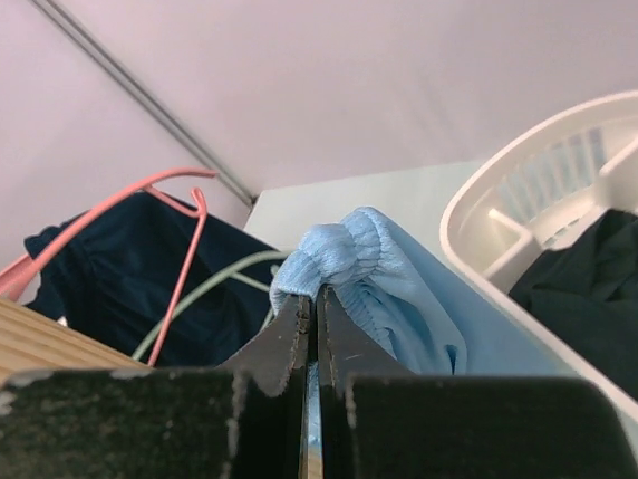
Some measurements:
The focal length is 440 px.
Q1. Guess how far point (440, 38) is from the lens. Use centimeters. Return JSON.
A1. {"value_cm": 62.0}

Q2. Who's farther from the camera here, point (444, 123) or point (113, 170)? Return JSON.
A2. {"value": "point (113, 170)"}

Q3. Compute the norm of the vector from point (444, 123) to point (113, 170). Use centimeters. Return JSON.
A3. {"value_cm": 64.9}

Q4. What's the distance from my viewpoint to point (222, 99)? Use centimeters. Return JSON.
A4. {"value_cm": 87.4}

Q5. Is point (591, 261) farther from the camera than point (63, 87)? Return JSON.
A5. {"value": false}

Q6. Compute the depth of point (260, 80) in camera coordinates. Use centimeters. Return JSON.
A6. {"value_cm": 79.6}

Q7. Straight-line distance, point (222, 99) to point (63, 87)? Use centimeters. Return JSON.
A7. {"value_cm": 28.9}

